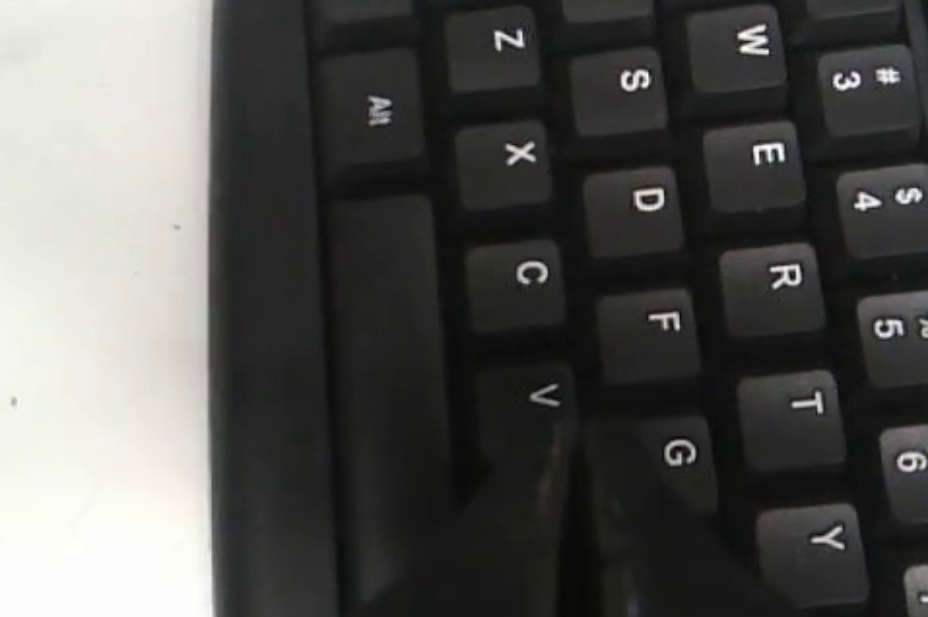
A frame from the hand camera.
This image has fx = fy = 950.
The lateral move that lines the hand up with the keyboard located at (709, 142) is 2 cm right.
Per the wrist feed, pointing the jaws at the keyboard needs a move up.
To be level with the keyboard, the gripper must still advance 4 cm.
